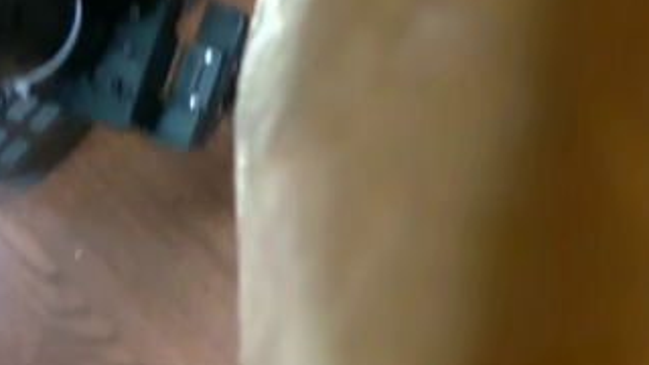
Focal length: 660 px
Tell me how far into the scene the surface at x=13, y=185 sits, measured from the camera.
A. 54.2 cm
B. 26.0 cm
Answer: A.
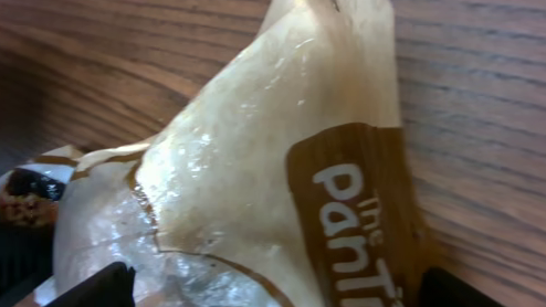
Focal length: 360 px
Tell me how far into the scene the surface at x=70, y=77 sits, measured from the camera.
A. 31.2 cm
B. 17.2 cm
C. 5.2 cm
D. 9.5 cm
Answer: B.
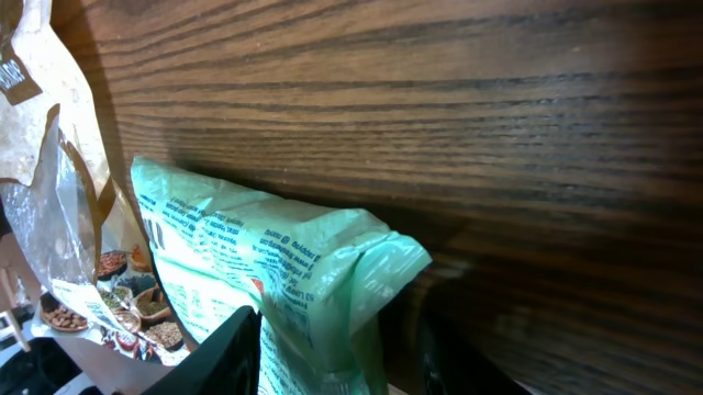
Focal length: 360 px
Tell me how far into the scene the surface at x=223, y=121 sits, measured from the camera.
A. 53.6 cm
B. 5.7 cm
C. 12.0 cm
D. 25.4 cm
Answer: C.
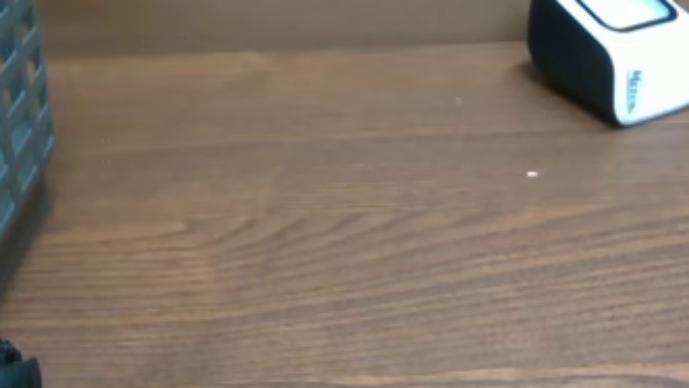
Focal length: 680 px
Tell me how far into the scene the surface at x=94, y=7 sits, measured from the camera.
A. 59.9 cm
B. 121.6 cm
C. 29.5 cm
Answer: A.
